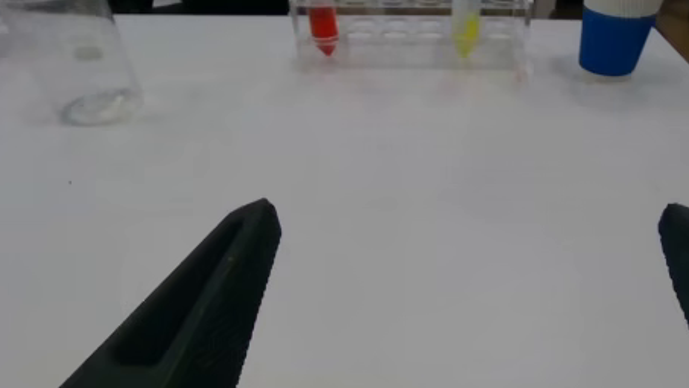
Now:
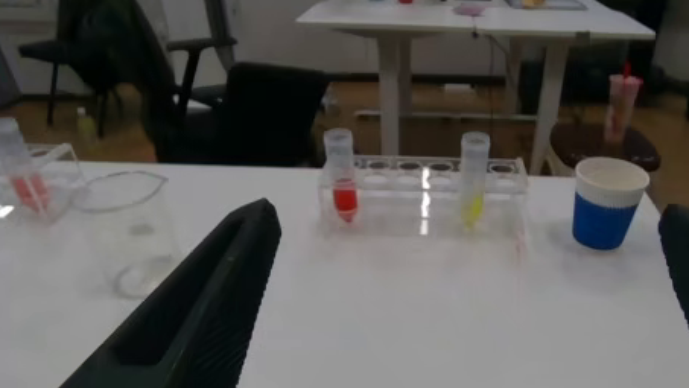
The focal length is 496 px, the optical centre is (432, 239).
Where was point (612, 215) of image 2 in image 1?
[625, 28]
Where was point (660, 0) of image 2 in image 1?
out of view
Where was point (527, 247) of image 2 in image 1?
[529, 77]
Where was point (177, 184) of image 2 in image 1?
[138, 32]
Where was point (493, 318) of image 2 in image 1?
[493, 138]
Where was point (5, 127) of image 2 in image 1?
out of view
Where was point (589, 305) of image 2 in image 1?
[599, 125]
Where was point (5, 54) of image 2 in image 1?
out of view
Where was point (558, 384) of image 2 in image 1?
[568, 192]
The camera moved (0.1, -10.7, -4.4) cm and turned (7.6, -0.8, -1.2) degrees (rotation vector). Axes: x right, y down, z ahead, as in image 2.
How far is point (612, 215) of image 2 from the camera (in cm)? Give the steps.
Same point in image 1: (625, 28)
Lens distortion: small
Corrected for the turn = (625, 28) rotated by (-7.6, 0.8, 1.2) degrees = (628, 105)
Shift in y = 105 - 215 = -110 px
Pixels from centre = 105 - 239 = -134 px
Depth = (focal length × move down - pixels from centre × move ahead) / shift = (496 × (-10.7) - (-134) × (-4.4)) / (-110) = (-5307.2 - 589.6) / (-110) = -5896.8 / (-110) = 53.6 cm
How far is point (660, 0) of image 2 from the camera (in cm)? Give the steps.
Same point in image 1: out of view, so can't triangulate
Estimated depth ≈ 288.7 cm
